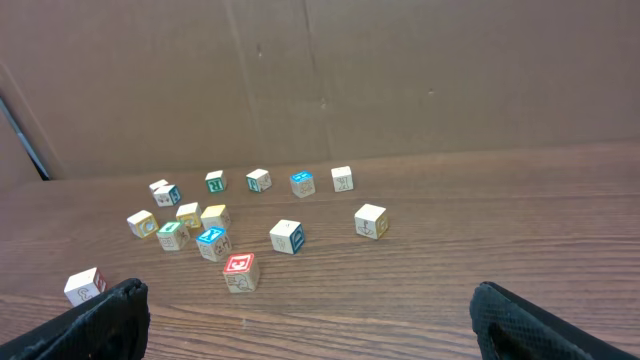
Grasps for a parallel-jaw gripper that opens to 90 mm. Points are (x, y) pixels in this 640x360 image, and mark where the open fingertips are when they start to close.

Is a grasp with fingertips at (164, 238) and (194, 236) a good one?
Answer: Yes

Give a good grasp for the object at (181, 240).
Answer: [[151, 250], [199, 234]]

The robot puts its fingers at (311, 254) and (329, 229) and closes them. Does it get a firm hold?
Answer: No

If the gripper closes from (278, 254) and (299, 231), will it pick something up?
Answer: Yes

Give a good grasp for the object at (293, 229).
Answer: [[272, 258], [304, 227]]

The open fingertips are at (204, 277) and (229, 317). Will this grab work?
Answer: No

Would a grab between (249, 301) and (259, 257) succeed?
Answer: Yes

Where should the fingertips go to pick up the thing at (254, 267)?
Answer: [[222, 280], [266, 276]]

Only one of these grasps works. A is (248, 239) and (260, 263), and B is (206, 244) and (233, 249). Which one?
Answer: B

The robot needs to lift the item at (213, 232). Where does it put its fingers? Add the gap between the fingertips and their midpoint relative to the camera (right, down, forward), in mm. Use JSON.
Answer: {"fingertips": [[195, 267], [232, 232]], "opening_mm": 75, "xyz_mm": [-136, 93, 433]}

